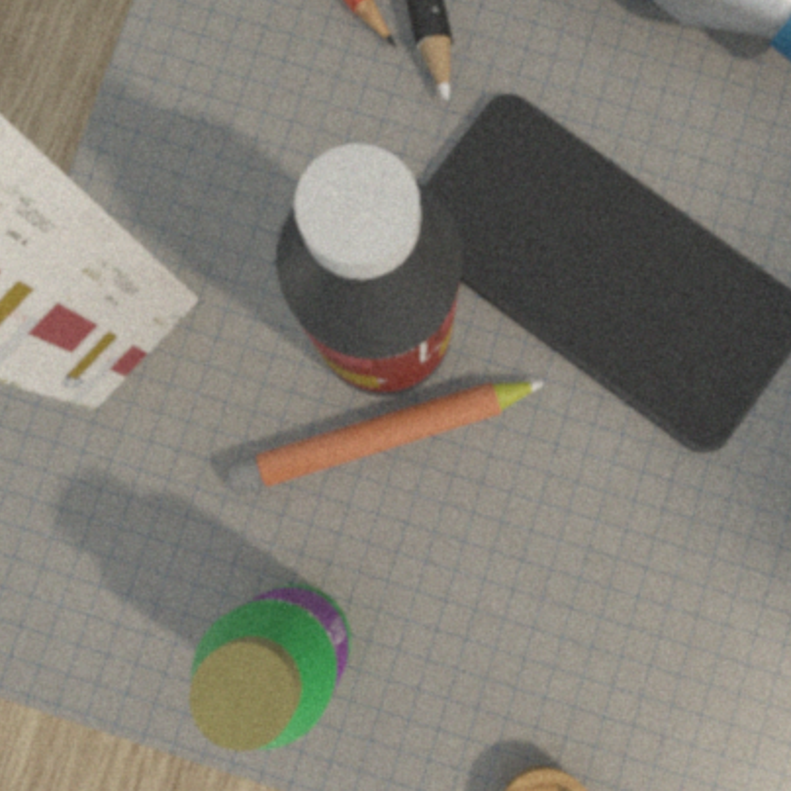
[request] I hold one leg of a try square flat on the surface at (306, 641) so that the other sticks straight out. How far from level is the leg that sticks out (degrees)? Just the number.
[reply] 26
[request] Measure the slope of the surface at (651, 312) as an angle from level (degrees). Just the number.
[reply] 0
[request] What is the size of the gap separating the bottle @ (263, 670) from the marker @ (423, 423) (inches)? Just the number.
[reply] 1.5
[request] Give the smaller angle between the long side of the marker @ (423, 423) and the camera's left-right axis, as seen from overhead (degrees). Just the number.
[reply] 17
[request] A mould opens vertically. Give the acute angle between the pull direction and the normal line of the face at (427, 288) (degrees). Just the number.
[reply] 65
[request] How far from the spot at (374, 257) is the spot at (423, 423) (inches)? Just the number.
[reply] 5.7
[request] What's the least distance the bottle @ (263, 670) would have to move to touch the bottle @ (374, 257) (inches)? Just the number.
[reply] 3.2
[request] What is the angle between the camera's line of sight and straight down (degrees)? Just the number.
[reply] 7
